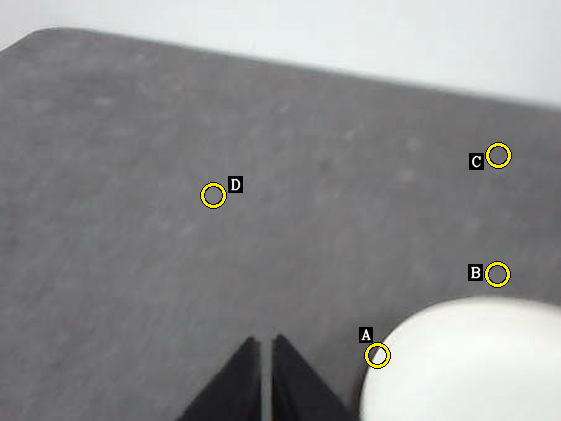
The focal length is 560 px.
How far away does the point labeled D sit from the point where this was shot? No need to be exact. 42 centimetres
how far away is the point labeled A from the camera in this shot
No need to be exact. 27 centimetres
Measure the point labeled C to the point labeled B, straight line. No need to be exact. 22 centimetres
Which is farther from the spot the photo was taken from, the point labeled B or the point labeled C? the point labeled C
